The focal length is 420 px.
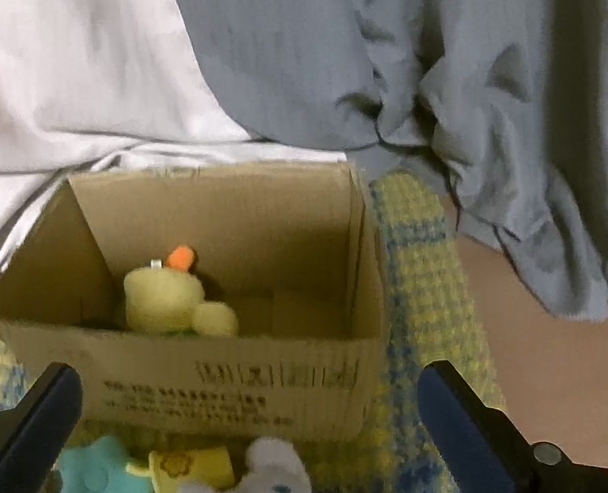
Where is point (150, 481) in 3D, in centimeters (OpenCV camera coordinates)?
(-10.4, 16.9, 24.9)

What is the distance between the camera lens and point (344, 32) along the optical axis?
34.1 centimetres

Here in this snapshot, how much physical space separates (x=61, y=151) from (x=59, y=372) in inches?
16.72

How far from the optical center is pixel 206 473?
25.0cm

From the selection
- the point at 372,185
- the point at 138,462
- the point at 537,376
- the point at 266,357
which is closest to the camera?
the point at 266,357

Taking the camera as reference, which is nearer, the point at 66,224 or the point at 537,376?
the point at 66,224

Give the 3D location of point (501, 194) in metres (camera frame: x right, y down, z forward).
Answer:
(0.219, -0.057, 0.421)

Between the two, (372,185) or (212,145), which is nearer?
(212,145)

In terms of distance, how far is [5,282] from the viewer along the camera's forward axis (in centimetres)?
21.6

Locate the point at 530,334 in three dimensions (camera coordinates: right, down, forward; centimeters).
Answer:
(22.7, 8.6, 36.6)

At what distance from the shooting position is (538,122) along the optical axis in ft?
1.389

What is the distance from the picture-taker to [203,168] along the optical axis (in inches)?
11.78

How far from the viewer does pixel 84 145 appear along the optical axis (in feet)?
1.431

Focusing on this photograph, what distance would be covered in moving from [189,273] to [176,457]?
5.83 inches

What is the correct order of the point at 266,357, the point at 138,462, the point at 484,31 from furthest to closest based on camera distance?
the point at 484,31 > the point at 138,462 > the point at 266,357

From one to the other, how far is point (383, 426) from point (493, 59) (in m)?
0.317

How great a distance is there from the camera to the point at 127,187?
0.996 ft

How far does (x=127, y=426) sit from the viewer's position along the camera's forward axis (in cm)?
29.8

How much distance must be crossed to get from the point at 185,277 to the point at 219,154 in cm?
20.5

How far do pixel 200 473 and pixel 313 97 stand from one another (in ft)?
1.149

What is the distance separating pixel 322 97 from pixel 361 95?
40 mm

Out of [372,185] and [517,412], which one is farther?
[372,185]

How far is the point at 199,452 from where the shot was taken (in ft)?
0.859
